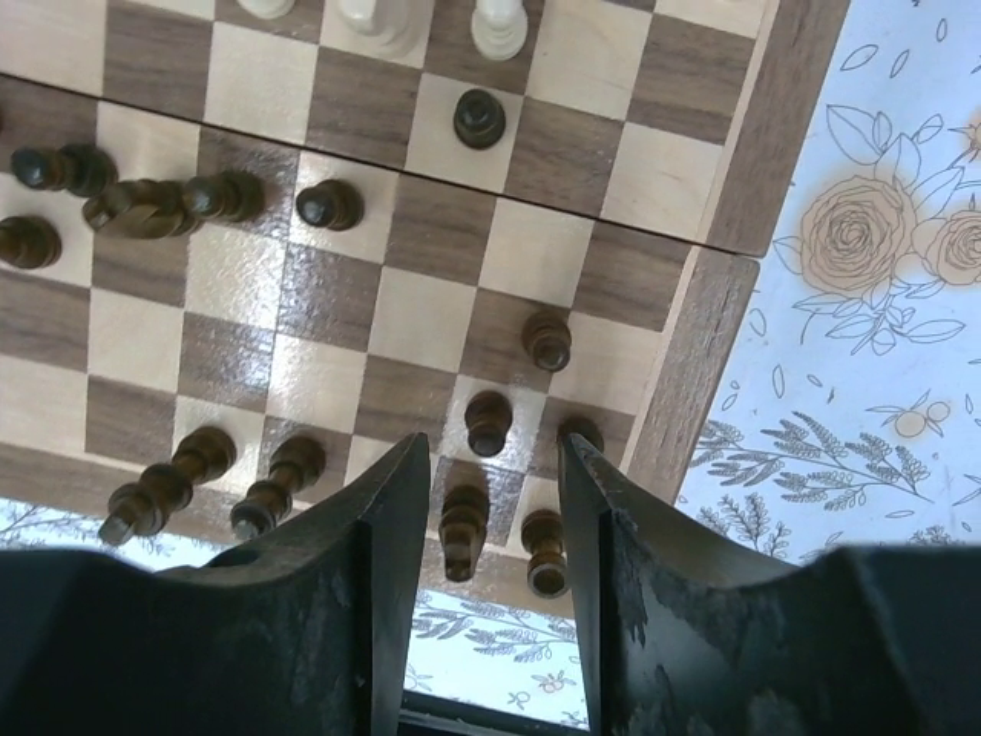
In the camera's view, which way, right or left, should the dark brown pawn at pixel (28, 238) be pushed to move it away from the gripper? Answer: left
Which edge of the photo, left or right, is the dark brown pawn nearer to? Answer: left
